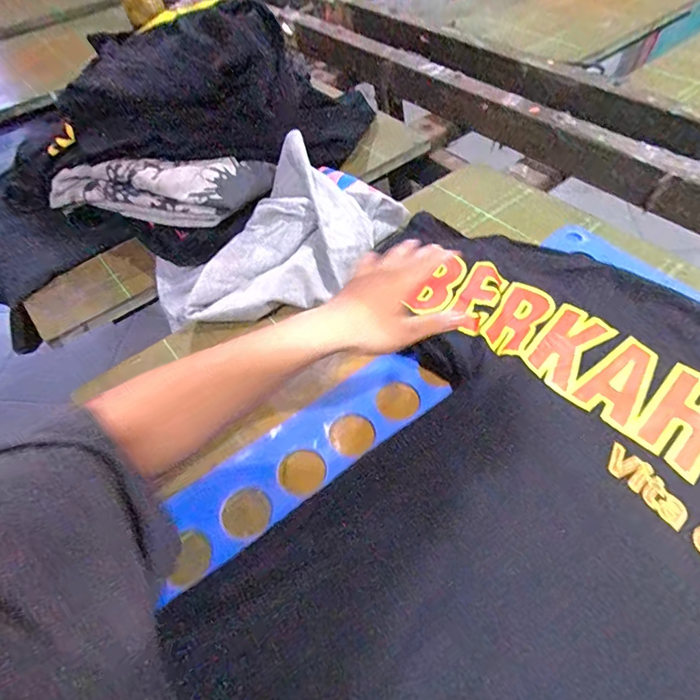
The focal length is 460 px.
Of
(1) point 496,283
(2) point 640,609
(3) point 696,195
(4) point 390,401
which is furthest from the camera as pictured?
(3) point 696,195

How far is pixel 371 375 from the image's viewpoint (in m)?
0.44

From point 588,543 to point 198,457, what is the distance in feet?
1.03

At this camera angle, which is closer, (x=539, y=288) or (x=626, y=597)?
(x=626, y=597)

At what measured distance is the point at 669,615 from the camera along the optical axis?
1.037 ft

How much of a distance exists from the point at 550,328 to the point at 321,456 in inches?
9.94

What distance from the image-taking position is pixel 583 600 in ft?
1.07

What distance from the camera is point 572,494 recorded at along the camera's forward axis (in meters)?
0.36

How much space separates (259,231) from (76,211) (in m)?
0.26

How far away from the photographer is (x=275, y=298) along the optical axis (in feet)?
1.54

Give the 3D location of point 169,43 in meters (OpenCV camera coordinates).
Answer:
(-0.209, -0.355, 0.537)

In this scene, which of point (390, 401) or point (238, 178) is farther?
point (238, 178)

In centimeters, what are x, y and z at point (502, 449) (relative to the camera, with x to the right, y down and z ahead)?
(12.4, 8.2, 37.9)

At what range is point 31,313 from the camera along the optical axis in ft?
1.86

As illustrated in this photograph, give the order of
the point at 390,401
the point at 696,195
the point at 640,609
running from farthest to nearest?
1. the point at 696,195
2. the point at 390,401
3. the point at 640,609

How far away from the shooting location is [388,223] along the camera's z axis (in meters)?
0.55

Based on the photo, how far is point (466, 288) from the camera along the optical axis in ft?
1.61

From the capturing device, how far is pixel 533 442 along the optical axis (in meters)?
0.38

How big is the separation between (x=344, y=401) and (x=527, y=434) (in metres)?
0.16

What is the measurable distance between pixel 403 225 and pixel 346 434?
0.896ft

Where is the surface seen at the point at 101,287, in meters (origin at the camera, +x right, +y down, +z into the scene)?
(-0.305, -0.076, 0.569)

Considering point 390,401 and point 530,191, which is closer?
point 390,401

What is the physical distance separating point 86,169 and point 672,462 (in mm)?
638
